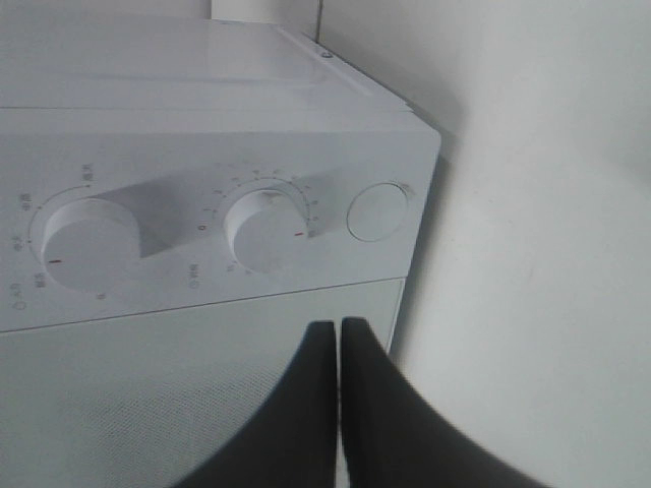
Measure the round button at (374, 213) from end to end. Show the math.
Real span ≈ 3.4 cm
Edges: (353, 235), (400, 188)
Span in pixels = √((400 - 353)² + (235 - 188)²) = 66 px
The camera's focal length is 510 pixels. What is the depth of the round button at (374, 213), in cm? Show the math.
Depth = focal length · real span / span in pixels = 510 · 3.4 / 66 = 26.3 cm
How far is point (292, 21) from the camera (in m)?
0.511
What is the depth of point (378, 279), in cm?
28.8
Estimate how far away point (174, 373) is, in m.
0.275
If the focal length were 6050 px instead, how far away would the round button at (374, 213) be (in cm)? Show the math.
Depth = focal length · real span / span in pixels = 6050 · 3.4 / 66 = 311.7 cm
